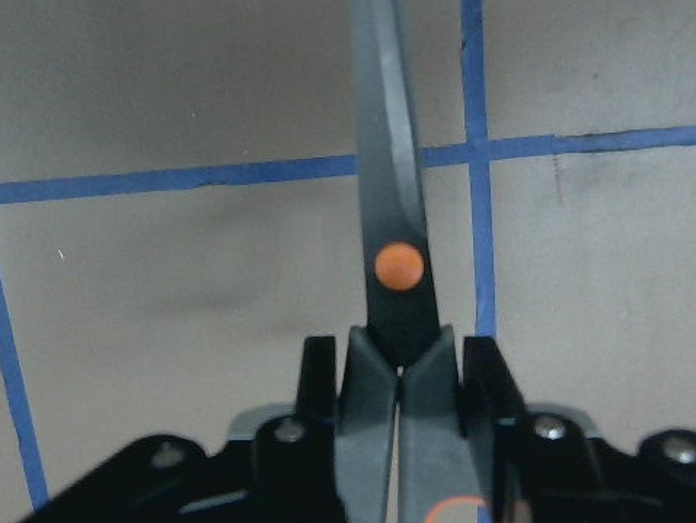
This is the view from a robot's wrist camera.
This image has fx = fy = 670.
Find the depth of the orange pivot at pixel [398, 268]. Tell me briefly.
The depth of the orange pivot at pixel [398, 268] is 14.3 cm.
Jaw opening for the orange pivot at pixel [398, 268]? Tell me briefly.
Side to side, the width of the orange pivot at pixel [398, 268] is about 1.0 cm.
